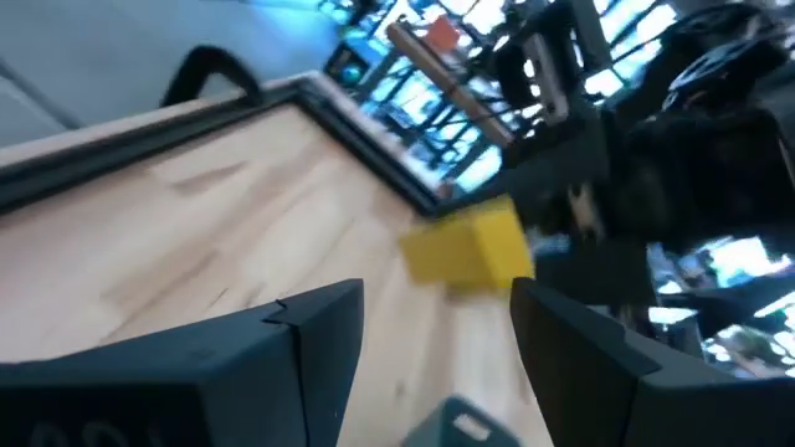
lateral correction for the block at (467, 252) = right
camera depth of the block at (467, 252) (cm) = 14.5
